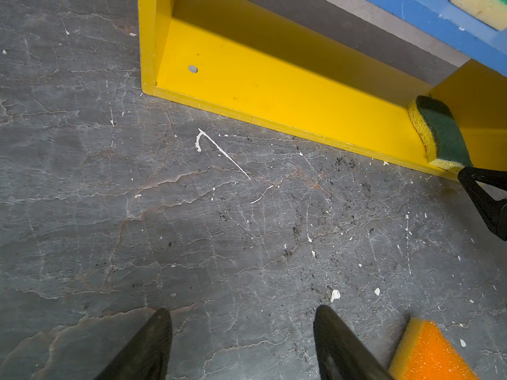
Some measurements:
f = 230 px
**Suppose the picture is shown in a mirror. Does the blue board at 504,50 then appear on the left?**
yes

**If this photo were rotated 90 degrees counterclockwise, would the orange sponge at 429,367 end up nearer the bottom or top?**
top

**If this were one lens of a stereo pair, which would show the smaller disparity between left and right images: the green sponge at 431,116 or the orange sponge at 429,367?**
the green sponge

